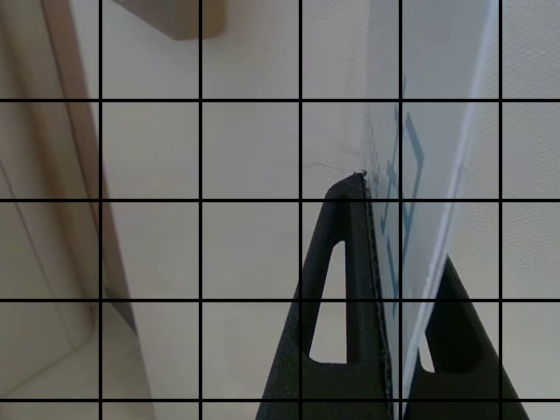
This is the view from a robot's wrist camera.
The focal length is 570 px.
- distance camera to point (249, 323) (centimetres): 32.6
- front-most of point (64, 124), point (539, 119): point (539, 119)
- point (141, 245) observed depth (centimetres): 38.1
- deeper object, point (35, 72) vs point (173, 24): point (35, 72)
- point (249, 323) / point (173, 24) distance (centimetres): 19.0
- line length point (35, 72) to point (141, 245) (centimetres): 36.2
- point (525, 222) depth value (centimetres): 16.5
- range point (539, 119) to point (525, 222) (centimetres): 3.4
